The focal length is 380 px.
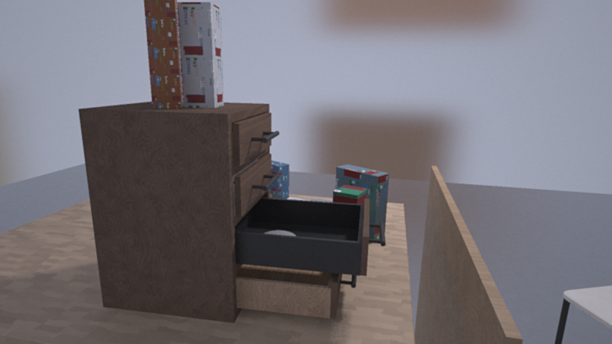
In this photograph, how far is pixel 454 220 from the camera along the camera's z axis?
0.912 m

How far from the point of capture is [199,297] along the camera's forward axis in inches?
30.21

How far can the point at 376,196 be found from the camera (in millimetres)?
1124

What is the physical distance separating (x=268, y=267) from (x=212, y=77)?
47.9 cm

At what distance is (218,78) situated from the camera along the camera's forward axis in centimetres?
80.0

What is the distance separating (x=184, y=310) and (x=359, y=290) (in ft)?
1.289

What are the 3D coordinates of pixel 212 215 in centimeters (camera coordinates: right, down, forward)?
(-17.8, 8.2, 71.9)

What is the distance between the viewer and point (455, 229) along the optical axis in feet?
2.939

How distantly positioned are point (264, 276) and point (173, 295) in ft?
0.712

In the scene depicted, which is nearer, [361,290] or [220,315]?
[220,315]

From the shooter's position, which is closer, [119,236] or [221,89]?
[119,236]

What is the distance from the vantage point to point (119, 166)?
727 millimetres

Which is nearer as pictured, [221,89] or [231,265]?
[231,265]

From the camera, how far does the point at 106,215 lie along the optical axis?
2.485ft

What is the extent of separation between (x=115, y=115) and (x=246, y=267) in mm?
471

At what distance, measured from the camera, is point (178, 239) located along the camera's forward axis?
2.438 feet

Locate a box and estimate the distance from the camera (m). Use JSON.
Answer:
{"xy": [201, 54], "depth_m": 0.760}

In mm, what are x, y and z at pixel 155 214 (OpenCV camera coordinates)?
(-293, 83, 739)
